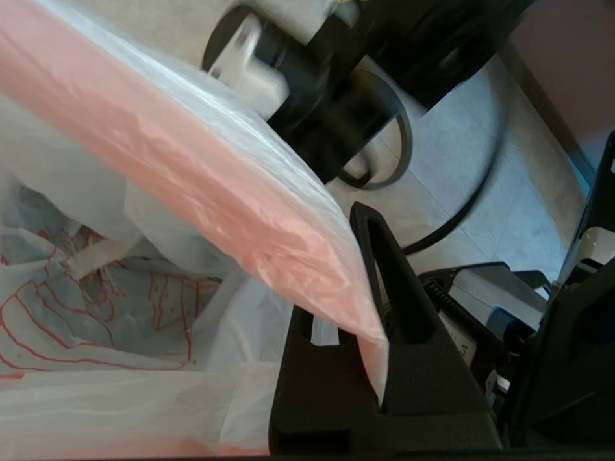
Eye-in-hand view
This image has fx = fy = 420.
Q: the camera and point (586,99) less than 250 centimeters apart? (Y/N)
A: Y.
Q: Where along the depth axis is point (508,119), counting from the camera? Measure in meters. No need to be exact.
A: ~1.16 meters.
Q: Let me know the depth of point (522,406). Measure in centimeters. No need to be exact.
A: ~41 centimeters.
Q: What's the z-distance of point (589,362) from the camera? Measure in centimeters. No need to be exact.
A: ~32 centimeters.
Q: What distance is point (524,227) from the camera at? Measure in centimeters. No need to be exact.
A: ~111 centimeters.
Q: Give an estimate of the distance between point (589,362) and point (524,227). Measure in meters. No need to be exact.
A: ~0.86 meters.
